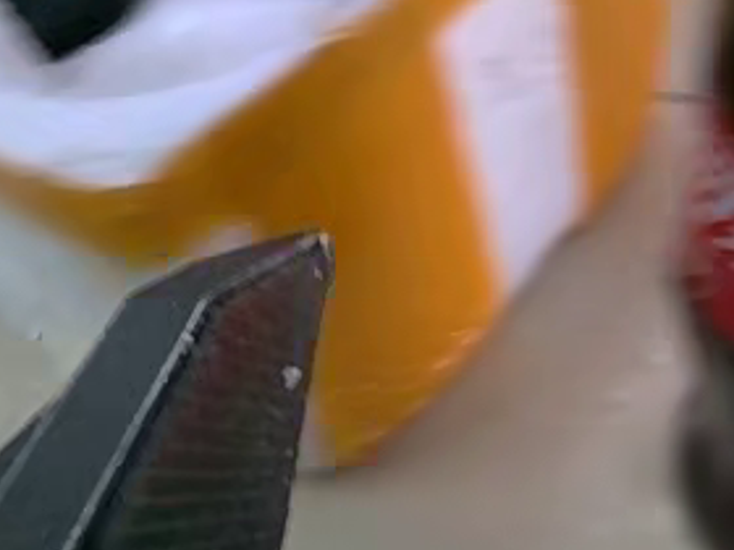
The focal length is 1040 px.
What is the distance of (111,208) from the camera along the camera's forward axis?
14.7cm

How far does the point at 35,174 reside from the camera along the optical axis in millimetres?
148

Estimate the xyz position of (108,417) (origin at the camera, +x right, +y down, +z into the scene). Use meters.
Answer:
(-0.016, 0.009, 0.068)

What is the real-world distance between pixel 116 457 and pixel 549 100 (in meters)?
0.171

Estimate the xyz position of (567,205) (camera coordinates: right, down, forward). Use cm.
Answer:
(4.8, -1.7, 24.3)

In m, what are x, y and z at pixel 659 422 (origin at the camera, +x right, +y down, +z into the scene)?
(0.061, 0.031, 0.213)

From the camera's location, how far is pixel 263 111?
0.155m

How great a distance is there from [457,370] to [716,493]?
0.062 m

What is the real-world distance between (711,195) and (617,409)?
3.36 inches

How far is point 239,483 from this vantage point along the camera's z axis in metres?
0.080

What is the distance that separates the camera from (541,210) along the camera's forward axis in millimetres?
235

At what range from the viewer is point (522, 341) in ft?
0.759

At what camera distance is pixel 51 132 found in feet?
0.491

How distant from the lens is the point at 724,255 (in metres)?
0.144

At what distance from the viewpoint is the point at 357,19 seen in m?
0.162
